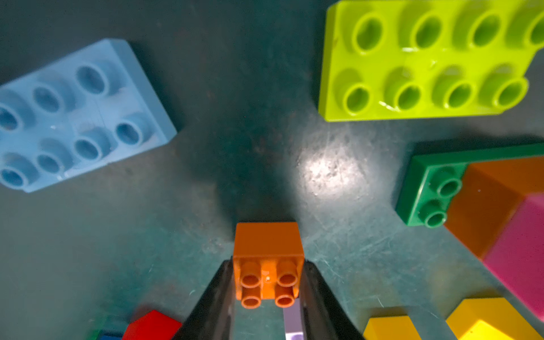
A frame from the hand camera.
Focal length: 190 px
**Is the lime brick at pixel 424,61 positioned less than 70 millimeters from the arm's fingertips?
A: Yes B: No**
B

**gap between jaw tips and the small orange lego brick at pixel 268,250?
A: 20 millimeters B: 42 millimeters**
A

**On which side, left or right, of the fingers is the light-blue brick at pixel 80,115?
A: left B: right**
A

